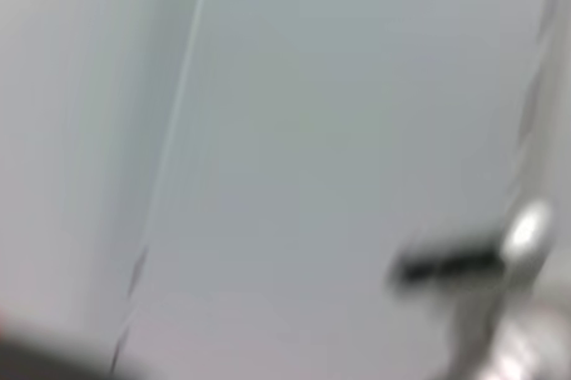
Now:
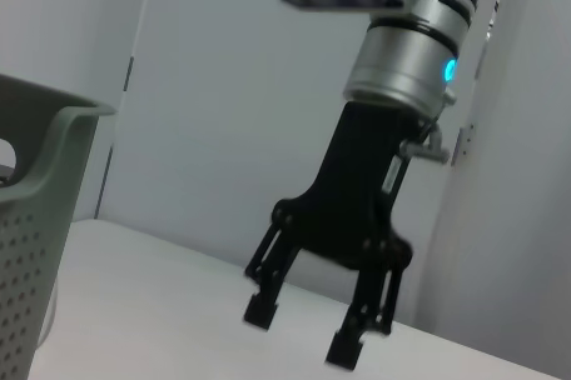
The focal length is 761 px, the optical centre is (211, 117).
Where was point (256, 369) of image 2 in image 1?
out of view
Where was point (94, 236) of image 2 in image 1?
out of view
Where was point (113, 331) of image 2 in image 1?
out of view
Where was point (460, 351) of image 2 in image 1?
out of view
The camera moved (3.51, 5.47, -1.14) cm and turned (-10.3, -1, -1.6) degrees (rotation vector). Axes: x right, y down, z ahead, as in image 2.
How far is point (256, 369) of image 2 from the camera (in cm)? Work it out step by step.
Same point in image 1: out of view, so can't triangulate
Depth by eye ≈ 60.8 cm
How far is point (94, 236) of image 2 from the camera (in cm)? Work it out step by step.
Same point in image 1: out of view, so can't triangulate
Depth by eye ≈ 88.4 cm
